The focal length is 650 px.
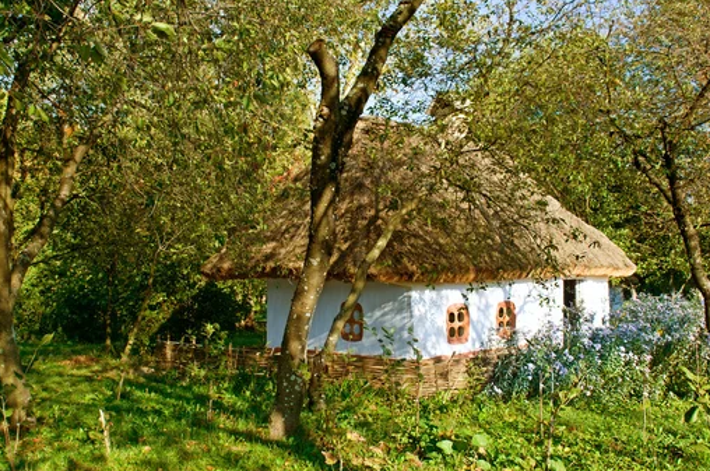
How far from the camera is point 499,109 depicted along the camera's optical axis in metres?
7.84

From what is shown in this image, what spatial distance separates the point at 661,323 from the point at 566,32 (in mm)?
5161

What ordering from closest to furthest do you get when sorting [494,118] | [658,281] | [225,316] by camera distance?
[494,118] < [225,316] < [658,281]

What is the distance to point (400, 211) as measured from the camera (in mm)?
8401

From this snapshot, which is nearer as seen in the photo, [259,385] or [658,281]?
[259,385]

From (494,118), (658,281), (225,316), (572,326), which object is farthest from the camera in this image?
(658,281)

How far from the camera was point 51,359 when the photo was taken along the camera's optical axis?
38.4 ft

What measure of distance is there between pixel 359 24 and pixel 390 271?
3.68 meters

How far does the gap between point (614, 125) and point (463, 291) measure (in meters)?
3.53

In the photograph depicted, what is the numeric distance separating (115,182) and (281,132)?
3.57 meters

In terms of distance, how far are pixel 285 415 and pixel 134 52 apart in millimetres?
3592

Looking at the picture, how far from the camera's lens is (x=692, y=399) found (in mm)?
8176

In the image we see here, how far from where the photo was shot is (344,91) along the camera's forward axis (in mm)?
18961

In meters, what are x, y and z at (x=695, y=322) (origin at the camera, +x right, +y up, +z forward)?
(5.39, -1.37, 10.39)

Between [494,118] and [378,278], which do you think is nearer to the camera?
[494,118]

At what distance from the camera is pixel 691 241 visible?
9.81m

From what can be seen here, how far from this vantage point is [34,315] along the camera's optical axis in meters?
16.0

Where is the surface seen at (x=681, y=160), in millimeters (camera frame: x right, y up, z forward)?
(5479, 1266, 11033)

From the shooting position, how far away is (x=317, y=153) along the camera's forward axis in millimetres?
6310

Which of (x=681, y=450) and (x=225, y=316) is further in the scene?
(x=225, y=316)

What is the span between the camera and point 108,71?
17.5 ft

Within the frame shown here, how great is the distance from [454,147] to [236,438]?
14.4 feet

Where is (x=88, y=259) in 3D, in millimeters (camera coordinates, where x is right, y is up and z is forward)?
(-4775, -426, 11528)
